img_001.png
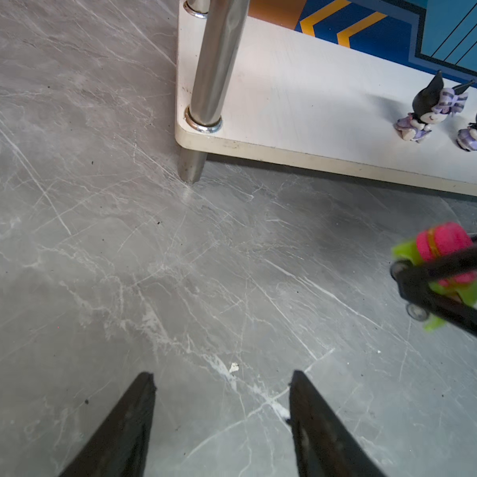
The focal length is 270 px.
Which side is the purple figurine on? right
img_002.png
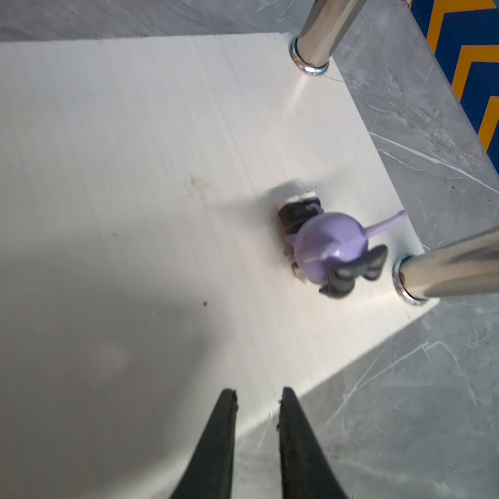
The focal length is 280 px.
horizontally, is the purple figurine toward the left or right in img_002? right
